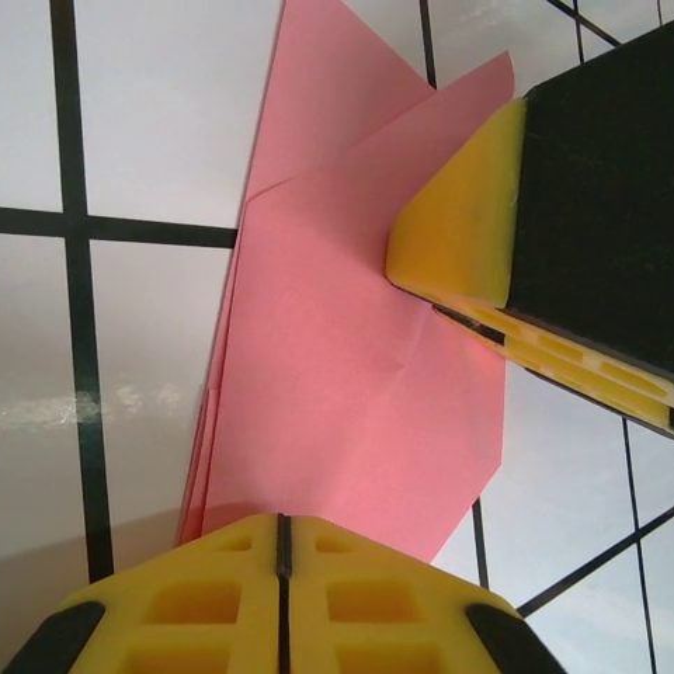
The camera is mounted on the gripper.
Question: What lateral and vertical jog brings the TCP onto the line toward the thin pink-red paper sheet at (353, 410)? Measure in cm.
Answer: 1.5 centimeters to the right, then 0.4 centimeters up

Question: how much further forward from the gripper tips to the thin pink-red paper sheet at (353, 410)
Measure in cm.
Answer: around 3.3 centimeters

